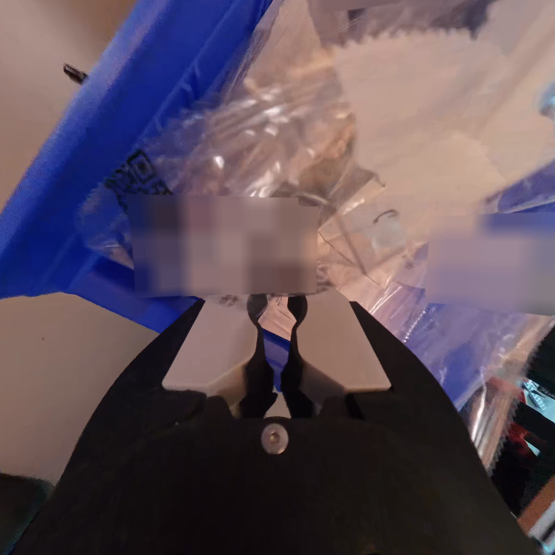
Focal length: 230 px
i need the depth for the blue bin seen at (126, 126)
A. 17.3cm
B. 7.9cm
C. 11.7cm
B.
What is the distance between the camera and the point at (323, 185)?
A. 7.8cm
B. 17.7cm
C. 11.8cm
A.
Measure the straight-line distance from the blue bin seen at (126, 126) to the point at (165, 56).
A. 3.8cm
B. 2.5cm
B.
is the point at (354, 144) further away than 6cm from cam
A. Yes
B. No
A.
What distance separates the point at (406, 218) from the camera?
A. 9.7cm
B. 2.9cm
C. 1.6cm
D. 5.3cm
A.
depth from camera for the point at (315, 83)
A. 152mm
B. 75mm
B.
